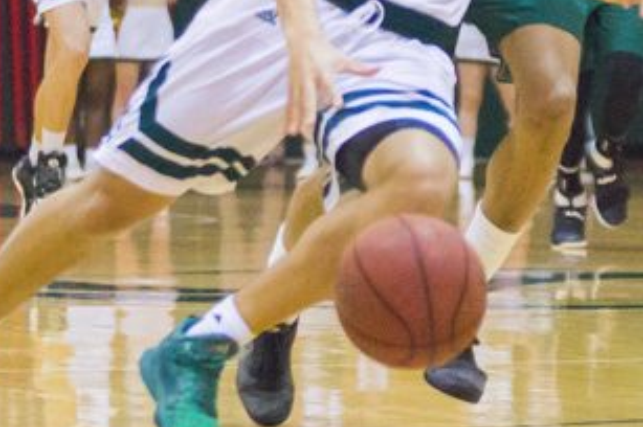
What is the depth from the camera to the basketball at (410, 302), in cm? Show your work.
Opposite edges: (410, 214), (410, 369)
Physical size across the view ≈ 28.7 cm
Apparent size = 369 − 214 = 155 px
Focal length ≈ 2850 px
Depth = focal length × physical size ÷ apparent size = 2850 × 28.7 ÷ 155 = 527.7 cm
